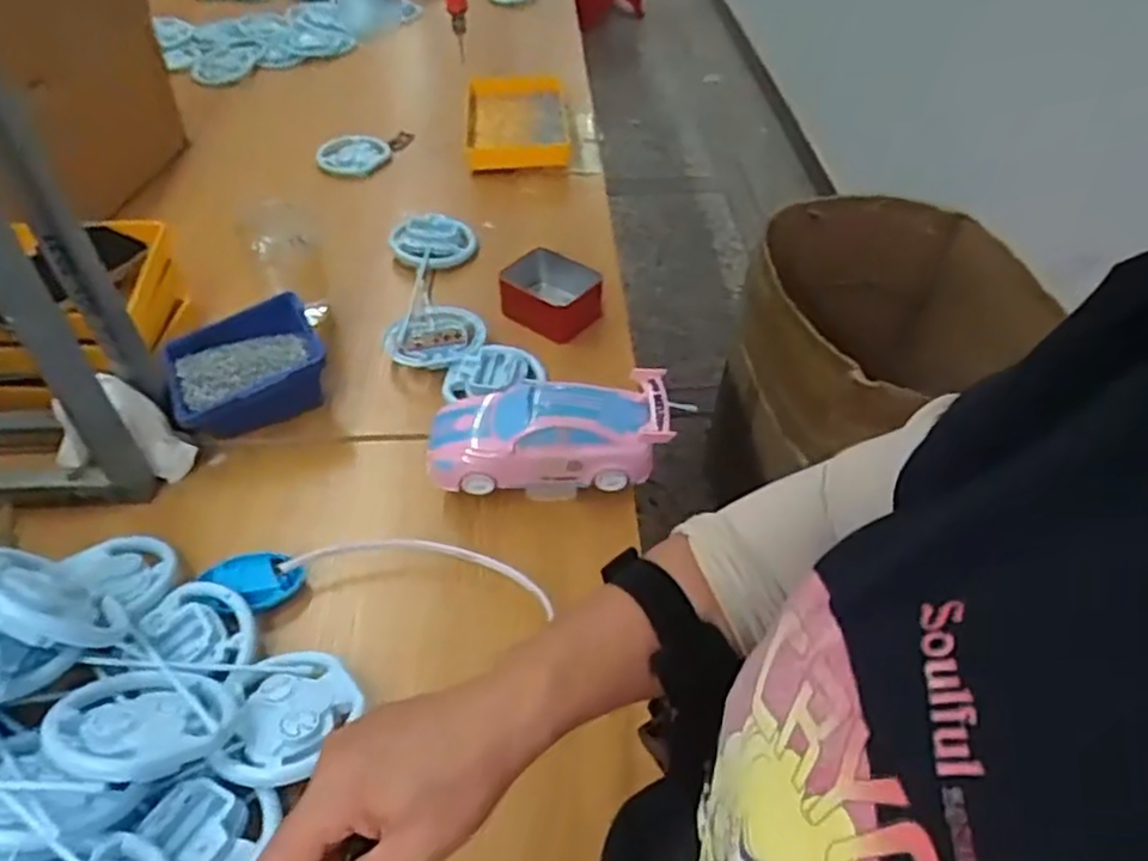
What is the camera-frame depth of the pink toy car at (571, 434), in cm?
65.3
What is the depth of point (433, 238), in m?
0.87
